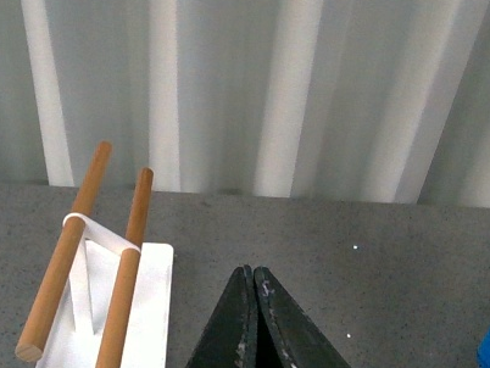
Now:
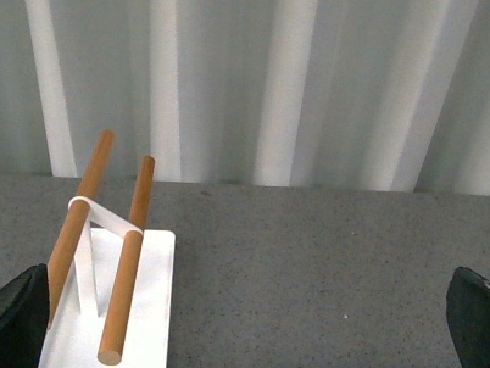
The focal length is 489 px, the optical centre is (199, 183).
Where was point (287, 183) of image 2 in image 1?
[287, 194]
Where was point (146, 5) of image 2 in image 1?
[146, 12]
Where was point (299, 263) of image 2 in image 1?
[300, 279]
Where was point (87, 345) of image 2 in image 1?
[81, 366]
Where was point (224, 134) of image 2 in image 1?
[225, 144]
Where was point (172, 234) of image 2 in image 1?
[170, 247]
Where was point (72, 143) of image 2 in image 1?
[69, 152]
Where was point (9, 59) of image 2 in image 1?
[4, 65]
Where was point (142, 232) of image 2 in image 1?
[139, 248]
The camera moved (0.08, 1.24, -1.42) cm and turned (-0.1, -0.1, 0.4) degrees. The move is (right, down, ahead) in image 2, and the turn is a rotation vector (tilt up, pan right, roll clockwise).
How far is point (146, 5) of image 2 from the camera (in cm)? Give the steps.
Match in image 1: (146, 12)
Lens distortion: small
With the camera's turn undone = (146, 12) rotated by (0.1, 0.1, -0.4) degrees = (146, 11)
Disparity in y = 11 - 5 = 6 px, too small to triangulate
Estimated depth ≈ 56.4 cm
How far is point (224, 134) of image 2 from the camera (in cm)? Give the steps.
Match in image 1: (225, 144)
Lens distortion: small
With the camera's turn undone = (225, 144) rotated by (0.1, 0.1, -0.4) degrees = (226, 143)
Disparity in y = 143 - 134 = 9 px, too small to triangulate
Estimated depth ≈ 66.5 cm
